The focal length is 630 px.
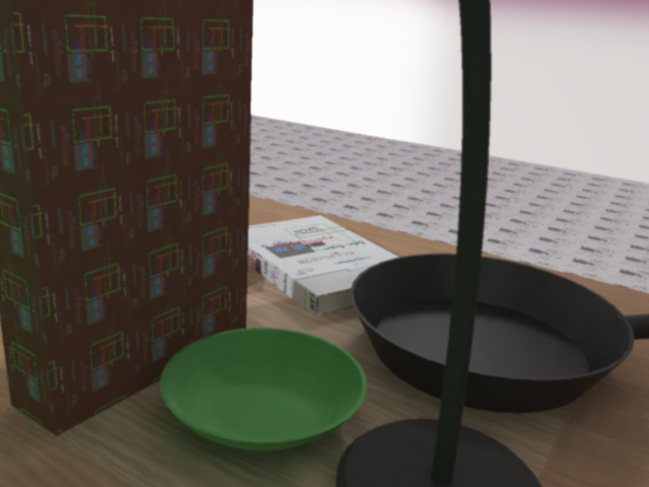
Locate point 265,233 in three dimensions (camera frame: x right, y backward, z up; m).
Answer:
(-0.070, -0.751, 0.011)

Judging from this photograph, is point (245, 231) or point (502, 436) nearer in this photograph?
point (502, 436)

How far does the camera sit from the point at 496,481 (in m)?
0.381

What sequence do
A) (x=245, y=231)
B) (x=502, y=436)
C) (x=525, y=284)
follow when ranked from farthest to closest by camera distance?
(x=525, y=284)
(x=245, y=231)
(x=502, y=436)

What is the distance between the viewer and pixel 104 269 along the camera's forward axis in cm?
41.8

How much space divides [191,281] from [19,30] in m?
0.218

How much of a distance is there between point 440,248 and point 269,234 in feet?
0.733

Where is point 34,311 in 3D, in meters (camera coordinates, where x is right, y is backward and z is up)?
(-0.180, -0.394, -0.043)

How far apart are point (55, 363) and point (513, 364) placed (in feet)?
1.182

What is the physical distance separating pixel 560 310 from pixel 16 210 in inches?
18.92

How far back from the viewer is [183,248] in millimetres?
472

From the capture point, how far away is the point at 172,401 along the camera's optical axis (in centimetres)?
42.7

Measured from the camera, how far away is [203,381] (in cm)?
47.3

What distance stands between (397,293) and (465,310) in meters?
0.300

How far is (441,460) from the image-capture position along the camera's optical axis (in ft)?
1.209

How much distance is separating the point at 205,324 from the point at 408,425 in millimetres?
187

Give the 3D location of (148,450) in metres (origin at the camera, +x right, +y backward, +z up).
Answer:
(-0.115, -0.414, -0.136)

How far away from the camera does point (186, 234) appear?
0.471 meters

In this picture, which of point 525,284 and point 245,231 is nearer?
point 245,231

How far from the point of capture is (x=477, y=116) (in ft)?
0.933

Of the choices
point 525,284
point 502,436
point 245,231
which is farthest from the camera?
point 525,284

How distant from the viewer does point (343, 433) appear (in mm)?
443
